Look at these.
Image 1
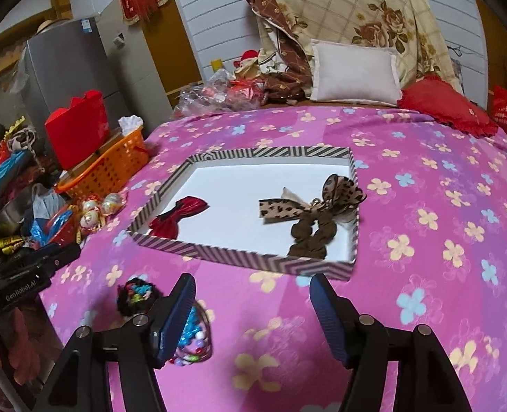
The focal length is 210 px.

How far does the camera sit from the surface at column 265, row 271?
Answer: About 23.4 centimetres from the camera.
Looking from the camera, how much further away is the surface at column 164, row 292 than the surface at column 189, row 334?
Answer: 5.9 centimetres behind.
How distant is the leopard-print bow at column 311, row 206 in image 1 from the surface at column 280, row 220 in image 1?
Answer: Approximately 4.8 centimetres.
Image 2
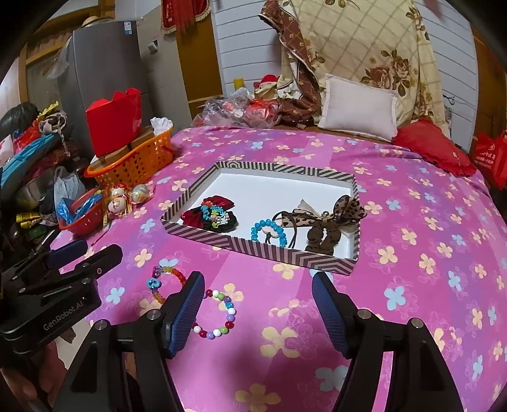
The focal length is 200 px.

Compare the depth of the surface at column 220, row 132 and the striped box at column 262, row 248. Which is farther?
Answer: Probably the surface at column 220, row 132.
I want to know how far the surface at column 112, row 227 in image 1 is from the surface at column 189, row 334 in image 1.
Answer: They're about 32.7 centimetres apart.
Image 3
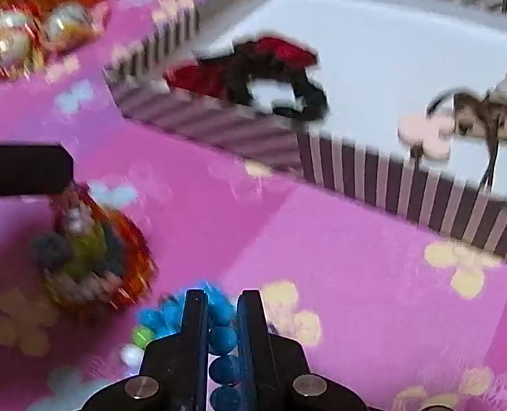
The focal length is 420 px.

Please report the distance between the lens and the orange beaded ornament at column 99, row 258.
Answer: 16.3 centimetres.
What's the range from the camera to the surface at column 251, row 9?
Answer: It's roughly 35.4 centimetres from the lens.
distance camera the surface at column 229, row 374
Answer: 11.8 centimetres, roughly.
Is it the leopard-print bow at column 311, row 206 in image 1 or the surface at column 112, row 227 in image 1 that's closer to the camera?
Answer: The leopard-print bow at column 311, row 206 in image 1, by the look of it.
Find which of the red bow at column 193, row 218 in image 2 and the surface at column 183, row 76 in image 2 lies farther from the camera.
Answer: My answer is the surface at column 183, row 76 in image 2.
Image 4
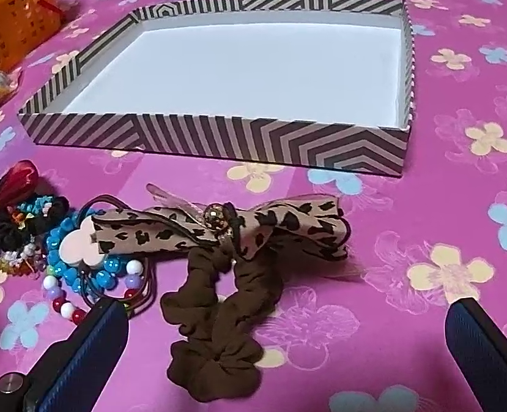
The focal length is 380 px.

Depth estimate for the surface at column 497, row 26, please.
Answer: 34.4 centimetres, roughly.
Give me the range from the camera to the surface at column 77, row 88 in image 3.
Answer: The surface at column 77, row 88 in image 3 sits about 32.5 centimetres away.
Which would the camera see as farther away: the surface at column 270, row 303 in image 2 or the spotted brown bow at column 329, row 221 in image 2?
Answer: The spotted brown bow at column 329, row 221 in image 2 sits farther back.
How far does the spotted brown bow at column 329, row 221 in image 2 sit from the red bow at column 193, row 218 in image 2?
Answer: Straight line: 23.4 centimetres.
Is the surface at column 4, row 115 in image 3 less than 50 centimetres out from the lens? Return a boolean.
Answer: true
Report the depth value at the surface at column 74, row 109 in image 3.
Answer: The depth is 30.2 centimetres.
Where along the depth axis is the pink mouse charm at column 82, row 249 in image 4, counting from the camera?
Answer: Estimated at 20.4 centimetres.
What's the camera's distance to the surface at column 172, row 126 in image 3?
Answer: About 24.9 centimetres.
